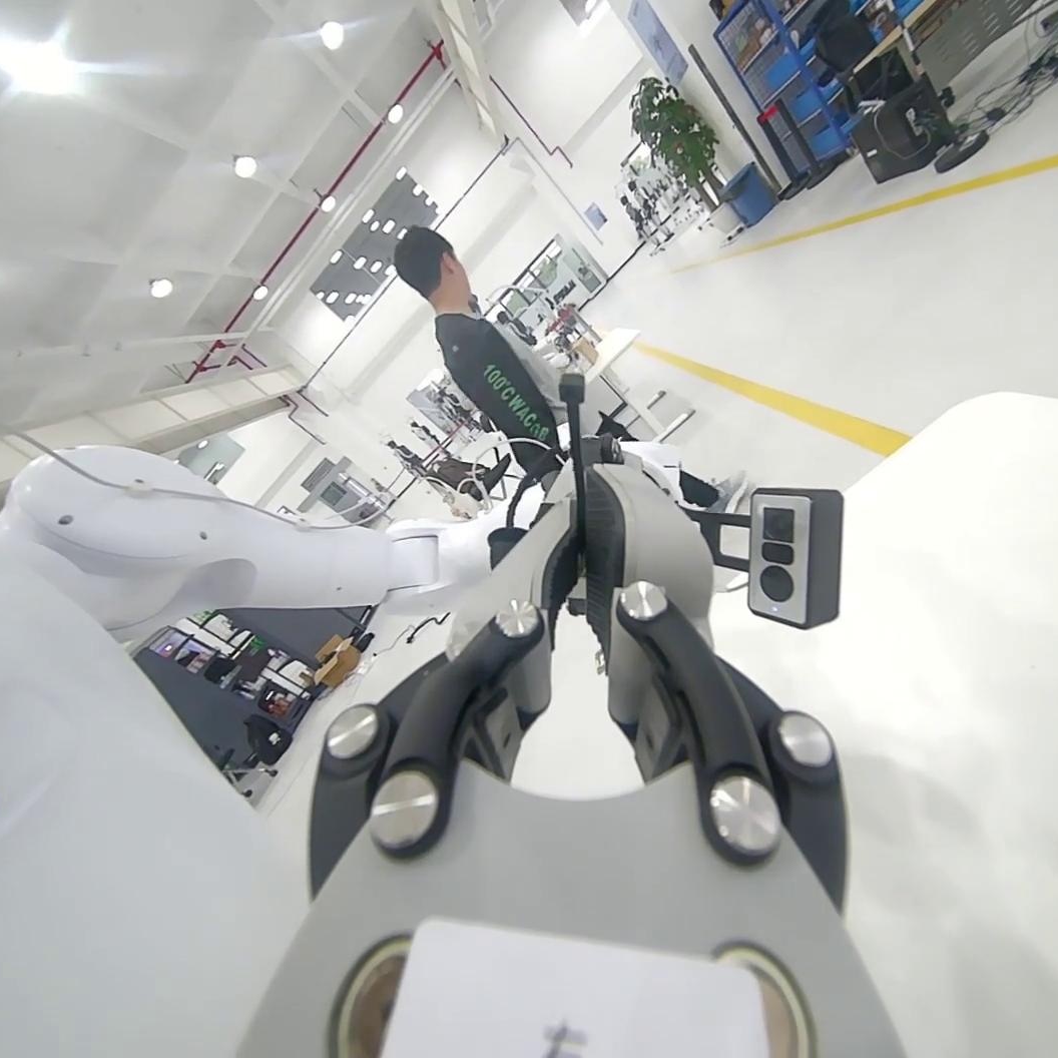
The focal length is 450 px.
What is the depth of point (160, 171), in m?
4.072
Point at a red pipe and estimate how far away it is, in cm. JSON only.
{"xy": [435, 49], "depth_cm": 567.0}
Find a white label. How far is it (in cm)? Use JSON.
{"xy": [480, 990], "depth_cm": 4.5}
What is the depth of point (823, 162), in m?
4.151
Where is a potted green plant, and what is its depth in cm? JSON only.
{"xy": [666, 122], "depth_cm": 444.7}
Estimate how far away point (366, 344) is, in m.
6.347
